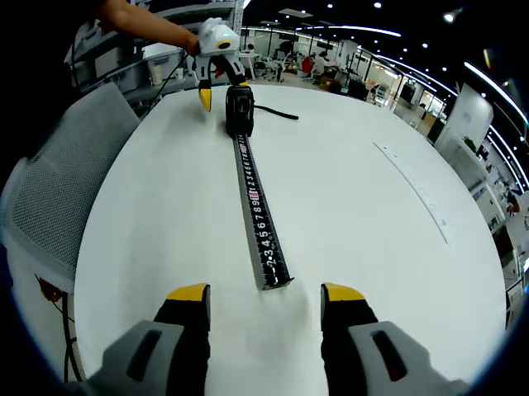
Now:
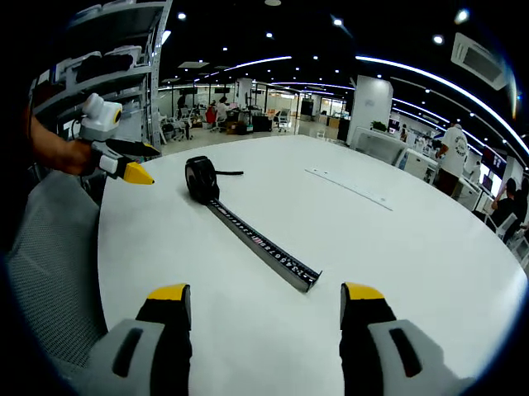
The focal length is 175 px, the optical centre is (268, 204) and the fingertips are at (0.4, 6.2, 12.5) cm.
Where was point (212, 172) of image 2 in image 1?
[247, 103]
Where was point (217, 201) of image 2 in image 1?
[246, 138]
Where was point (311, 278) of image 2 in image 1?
[278, 277]
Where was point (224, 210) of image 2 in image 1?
[245, 149]
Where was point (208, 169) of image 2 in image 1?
[243, 100]
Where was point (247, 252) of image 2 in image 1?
[236, 204]
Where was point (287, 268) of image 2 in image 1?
[258, 247]
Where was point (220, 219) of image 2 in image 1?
[235, 157]
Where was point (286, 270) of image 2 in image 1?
[256, 249]
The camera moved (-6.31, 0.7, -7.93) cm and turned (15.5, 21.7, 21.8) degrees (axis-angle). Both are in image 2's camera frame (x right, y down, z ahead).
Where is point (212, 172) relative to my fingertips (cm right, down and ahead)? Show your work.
Match in image 1: (247, 103)
Lens distortion: significant, but it mostly cancels in the depth
Without the rotation = (247, 103) rotated by (-15.5, -21.7, -21.8) degrees = (150, 176)
Parallax in x = 150 - 212 = -62 px
Pixels from centre = 150 - 268 = -118 px
Depth = (focal length * move right - pixels from centre * move ahead) / parallax = (175 * (-6.31) - (-118) * (-7.93)) / (-62) = (-1104.25 - 935.74) / (-62) = -2039.99 / (-62) = 32.9 cm
Right of the camera ~ -11.0 cm
Down from the camera ~ -6.3 cm
Offset = (right, down, depth) - fingertips = (-11.0, -6.3, 32.9) - (0.4, 6.2, 12.5) = (-11.4, -12.5, 20.4) cm
Between the fingers? no
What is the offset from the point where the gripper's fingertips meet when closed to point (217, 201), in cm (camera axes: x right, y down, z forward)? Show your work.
Match in image 1: (246, 138)
Lens distortion: small
Without the rotation = (246, 138) rotated by (-15.5, -21.7, -21.8) degrees = (159, 209)
Parallax in x = 159 - 217 = -58 px
Pixels from centre = 159 - 268 = -109 px
Depth = (focal length * move right - pixels from centre * move ahead) / parallax = (175 * (-6.31) - (-109) * (-7.93)) / (-58) = (-1104.25 - 864.37) / (-58) = -1968.62 / (-58) = 33.9 cm
Right of the camera ~ -10.0 cm
Down from the camera ~ -0.5 cm
Offset = (right, down, depth) - fingertips = (-10.0, -0.5, 33.9) - (0.4, 6.2, 12.5) = (-10.4, -6.7, 21.4) cm
Between the fingers? no
